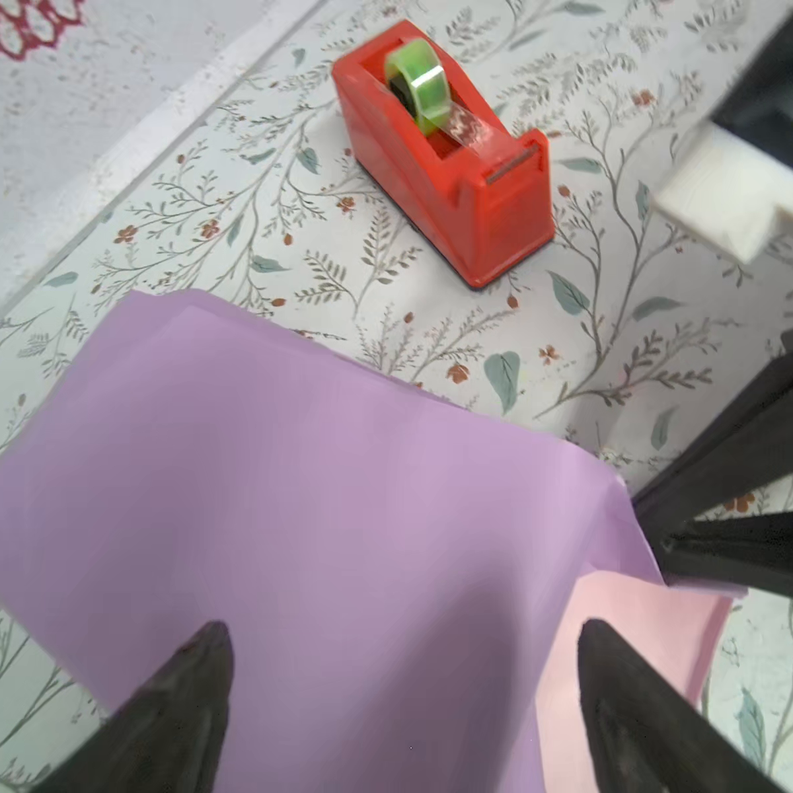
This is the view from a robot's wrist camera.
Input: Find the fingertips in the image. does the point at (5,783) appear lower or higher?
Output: The point at (5,783) is lower in the image.
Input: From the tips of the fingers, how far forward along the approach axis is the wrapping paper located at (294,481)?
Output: 6.0 centimetres or so.
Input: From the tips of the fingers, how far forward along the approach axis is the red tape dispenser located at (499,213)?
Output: 17.0 centimetres or so.
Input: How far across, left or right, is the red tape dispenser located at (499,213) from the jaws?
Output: Something like 4.0 centimetres to the right.
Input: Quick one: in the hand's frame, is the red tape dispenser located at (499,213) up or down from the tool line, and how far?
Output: You need 6.2 centimetres up.
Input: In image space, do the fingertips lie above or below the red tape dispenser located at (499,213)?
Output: In the photo, the fingertips are below the red tape dispenser located at (499,213).
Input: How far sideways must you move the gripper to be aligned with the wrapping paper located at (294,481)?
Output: 4.2 centimetres to the left, roughly.
